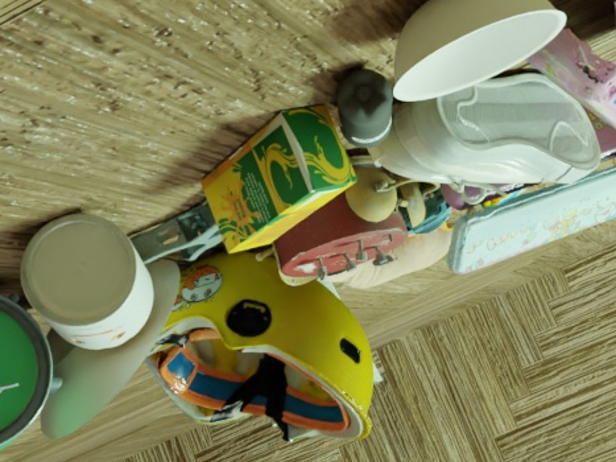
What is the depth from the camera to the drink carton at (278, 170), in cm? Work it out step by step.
Opposite edges: (213, 218), (340, 127)
Actual span across the line of sight ~ 11.0 cm
Apparent span = sqrt((340 - 213)**2 + (218 - 127)**2) = 156 px
Focal length ~ 1210 px
Depth = focal length * actual span / apparent span = 1210 * 11.0 / 156 = 85.3 cm
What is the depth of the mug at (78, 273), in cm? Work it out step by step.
Opposite edges: (86, 213), (87, 350)
Actual span across the line of sight ~ 9.9 cm
Apparent span = sqrt((87 - 86)**2 + (350 - 213)**2) = 137 px
Depth = focal length * actual span / apparent span = 1210 * 9.9 / 137 = 87.4 cm
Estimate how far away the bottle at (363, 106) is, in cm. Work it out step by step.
Opposite edges: (362, 66), (362, 148)
Actual span across the line of sight ~ 5.6 cm
Apparent span = 148 - 66 = 82 px
Depth = focal length * actual span / apparent span = 1210 * 5.6 / 82 = 82.6 cm
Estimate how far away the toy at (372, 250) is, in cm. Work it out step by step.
Opposite edges: (273, 248), (445, 254)
Actual span across the line of sight ~ 18.4 cm
Apparent span = sqrt((445 - 273)**2 + (254 - 248)**2) = 172 px
Depth = focal length * actual span / apparent span = 1210 * 18.4 / 172 = 129.4 cm
